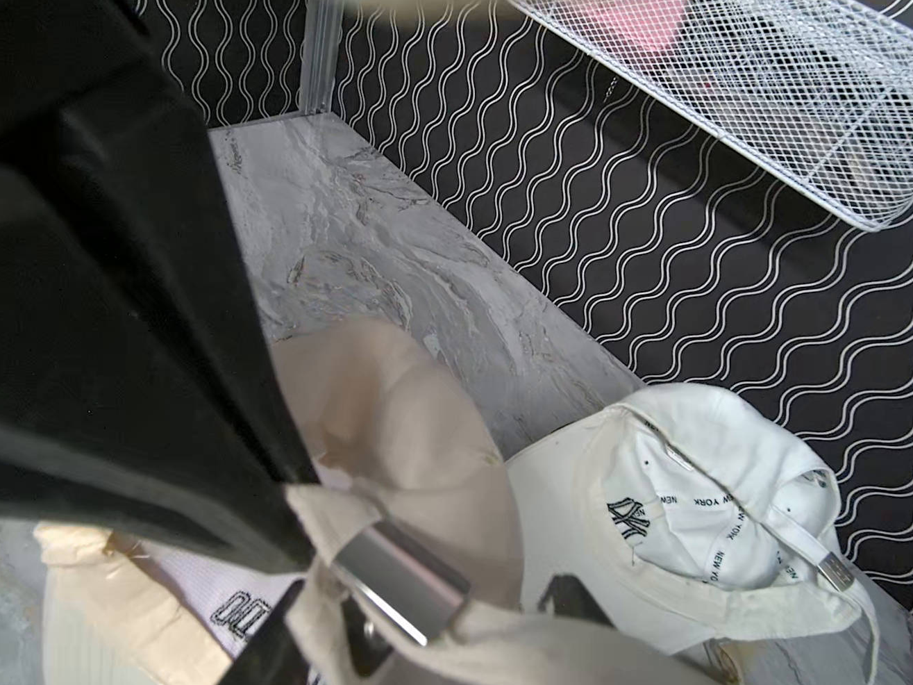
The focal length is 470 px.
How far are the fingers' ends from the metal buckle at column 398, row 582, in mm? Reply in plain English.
Straight-line range from the fingertips to the metal buckle at column 398, row 582: 23 mm.

